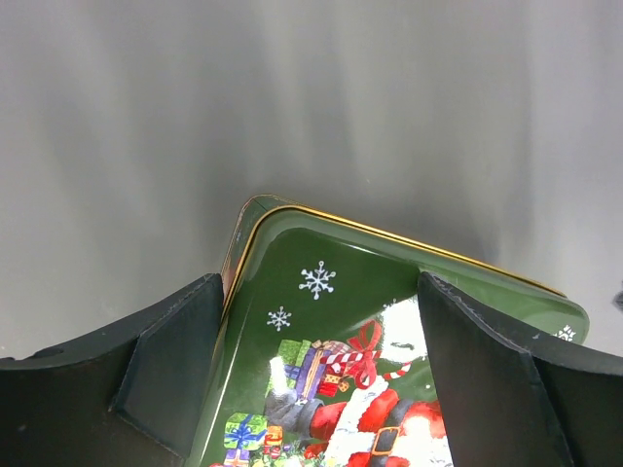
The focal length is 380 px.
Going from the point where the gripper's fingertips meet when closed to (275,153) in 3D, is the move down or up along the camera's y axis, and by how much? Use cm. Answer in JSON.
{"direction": "up", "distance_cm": 5.8}

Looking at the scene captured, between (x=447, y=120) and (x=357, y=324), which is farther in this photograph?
(x=447, y=120)

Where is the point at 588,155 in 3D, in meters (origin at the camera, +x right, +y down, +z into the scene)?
(0.176, -0.051, 0.243)

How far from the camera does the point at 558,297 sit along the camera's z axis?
0.178m

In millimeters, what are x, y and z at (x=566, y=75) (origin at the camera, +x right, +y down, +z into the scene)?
(148, -94, 223)

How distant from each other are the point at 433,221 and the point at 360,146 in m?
0.064

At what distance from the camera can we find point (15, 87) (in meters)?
0.146

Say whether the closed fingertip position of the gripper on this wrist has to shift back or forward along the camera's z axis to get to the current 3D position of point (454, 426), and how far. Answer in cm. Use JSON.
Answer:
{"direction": "back", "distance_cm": 4.1}

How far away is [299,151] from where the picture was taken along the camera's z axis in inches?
7.32

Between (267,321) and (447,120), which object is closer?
(267,321)

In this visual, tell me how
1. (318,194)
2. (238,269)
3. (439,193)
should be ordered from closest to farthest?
1. (238,269)
2. (318,194)
3. (439,193)

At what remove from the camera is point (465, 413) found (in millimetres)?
100

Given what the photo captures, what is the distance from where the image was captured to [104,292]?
0.175m

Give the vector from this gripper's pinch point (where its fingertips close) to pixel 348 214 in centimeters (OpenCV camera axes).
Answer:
(1.6, -3.0, 5.3)

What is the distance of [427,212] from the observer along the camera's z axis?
8.55 inches

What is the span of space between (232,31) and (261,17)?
0.015 m

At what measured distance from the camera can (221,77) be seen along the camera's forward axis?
16.7cm

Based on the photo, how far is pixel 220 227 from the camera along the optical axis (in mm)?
184

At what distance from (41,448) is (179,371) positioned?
4.7 centimetres

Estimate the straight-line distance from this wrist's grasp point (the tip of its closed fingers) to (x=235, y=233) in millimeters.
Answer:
57

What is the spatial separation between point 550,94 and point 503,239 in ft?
0.295

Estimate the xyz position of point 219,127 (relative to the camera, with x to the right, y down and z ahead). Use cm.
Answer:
(-4.4, -4.8, 17.2)

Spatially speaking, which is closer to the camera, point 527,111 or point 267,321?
point 267,321

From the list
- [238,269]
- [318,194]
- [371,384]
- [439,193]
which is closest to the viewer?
[238,269]

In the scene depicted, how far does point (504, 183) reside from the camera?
229mm

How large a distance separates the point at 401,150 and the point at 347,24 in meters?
0.067

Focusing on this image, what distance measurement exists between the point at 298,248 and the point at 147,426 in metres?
0.069
